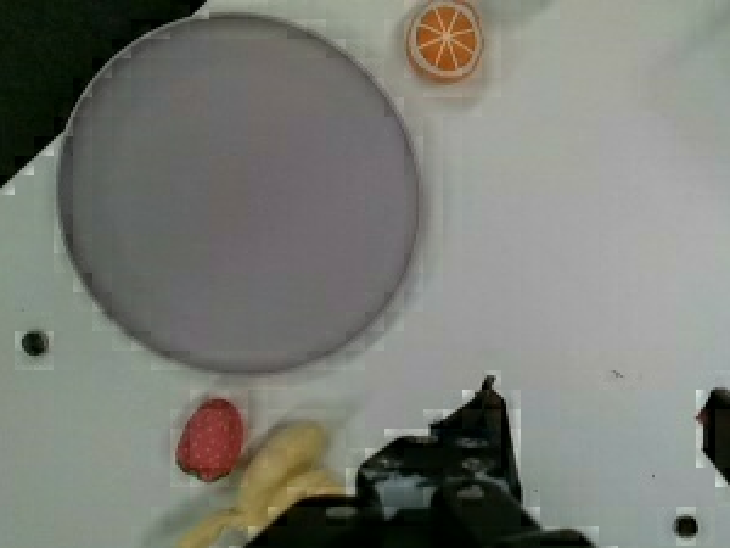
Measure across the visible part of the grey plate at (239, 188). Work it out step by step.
Physical span: about 23.6 cm
Edge pixels: (59, 193), (417, 193)
Apparent span = 417 - 59 = 358 px
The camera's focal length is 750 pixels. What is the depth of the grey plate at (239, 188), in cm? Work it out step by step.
Distance from the camera = focal length * physical span / apparent span = 750 * 23.6 / 358 = 49.4 cm
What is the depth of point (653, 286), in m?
0.543
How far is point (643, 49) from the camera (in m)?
0.549
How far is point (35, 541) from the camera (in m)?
0.543
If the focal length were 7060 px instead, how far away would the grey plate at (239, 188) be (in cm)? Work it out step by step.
Distance from the camera = focal length * physical span / apparent span = 7060 * 23.6 / 358 = 465.4 cm
